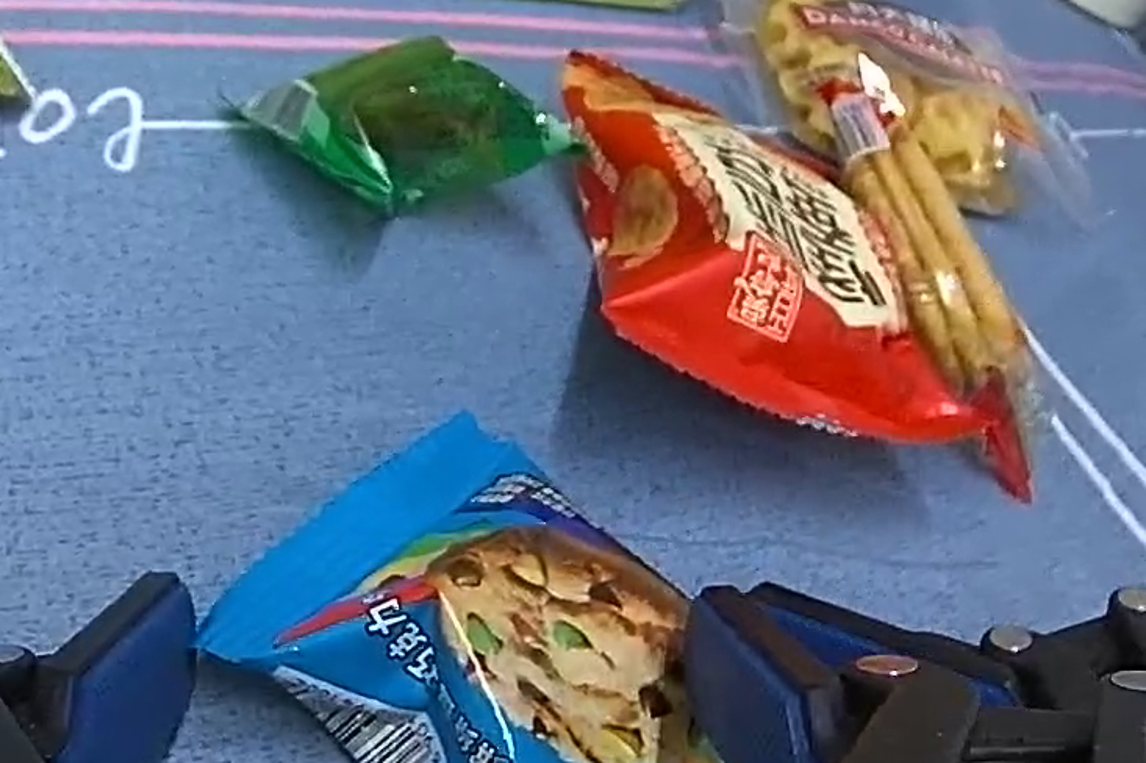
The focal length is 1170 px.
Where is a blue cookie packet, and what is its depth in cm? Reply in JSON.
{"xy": [522, 685], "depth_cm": 14.3}
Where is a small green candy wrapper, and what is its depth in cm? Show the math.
Location: (413, 122)
Opposite edges: (380, 48), (427, 204)
Size in pixels = sqrt((427 - 380)^2 + (204 - 48)^2) = 163 px
True size ≈ 3.3 cm
Distance from the camera = focal length * true size / size in pixels = 1170 * 3.3 / 163 = 23.7 cm
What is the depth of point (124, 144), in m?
0.23
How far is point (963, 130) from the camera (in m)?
0.32
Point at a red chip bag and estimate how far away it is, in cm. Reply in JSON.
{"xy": [773, 263], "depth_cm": 20.5}
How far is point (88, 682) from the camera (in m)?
0.10
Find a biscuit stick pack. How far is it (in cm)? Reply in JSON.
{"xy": [929, 232], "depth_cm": 25.5}
